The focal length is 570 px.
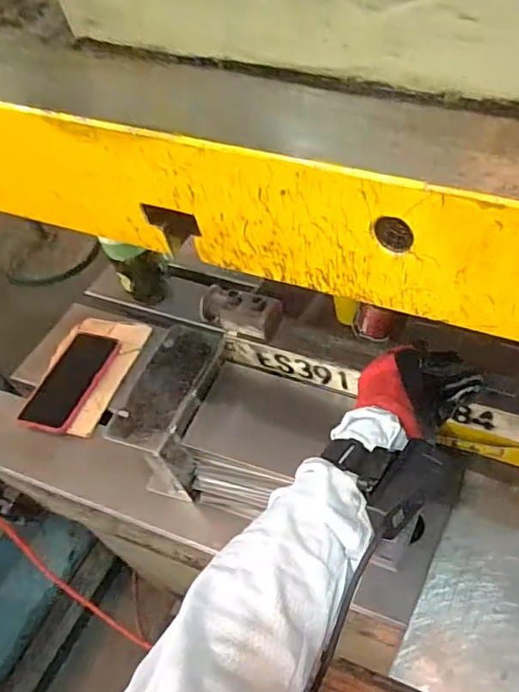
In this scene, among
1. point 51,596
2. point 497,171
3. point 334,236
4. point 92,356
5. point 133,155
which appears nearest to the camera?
point 497,171

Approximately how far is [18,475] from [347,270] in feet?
2.136

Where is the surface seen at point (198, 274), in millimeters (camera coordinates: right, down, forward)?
(-87, -105, 997)

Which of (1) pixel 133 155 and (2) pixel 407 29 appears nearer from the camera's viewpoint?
(2) pixel 407 29

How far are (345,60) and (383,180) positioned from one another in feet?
0.287

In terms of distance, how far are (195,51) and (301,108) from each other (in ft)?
0.272

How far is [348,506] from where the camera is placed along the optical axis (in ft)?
1.235

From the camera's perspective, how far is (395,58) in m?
0.316

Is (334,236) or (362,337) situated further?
(362,337)

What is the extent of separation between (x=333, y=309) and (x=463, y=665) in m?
0.421

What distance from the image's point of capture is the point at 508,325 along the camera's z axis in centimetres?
30.5

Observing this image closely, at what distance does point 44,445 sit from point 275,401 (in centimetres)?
35.2

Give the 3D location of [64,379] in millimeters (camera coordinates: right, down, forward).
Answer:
(-266, 59, 888)

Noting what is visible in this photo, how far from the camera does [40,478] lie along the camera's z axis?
813mm

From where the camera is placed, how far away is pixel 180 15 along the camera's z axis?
37.2 centimetres

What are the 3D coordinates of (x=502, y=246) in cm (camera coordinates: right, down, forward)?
(12.0, -4.8, 27.2)

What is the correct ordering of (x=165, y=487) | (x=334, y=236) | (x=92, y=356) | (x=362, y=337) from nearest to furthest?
(x=334, y=236) → (x=362, y=337) → (x=165, y=487) → (x=92, y=356)

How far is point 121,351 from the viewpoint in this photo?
0.905 meters

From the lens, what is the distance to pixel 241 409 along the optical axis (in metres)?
0.673

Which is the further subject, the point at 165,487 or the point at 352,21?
the point at 165,487

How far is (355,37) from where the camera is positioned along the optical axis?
319 millimetres

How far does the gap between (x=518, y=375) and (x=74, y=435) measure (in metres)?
0.590

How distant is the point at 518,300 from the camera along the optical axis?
0.289 m
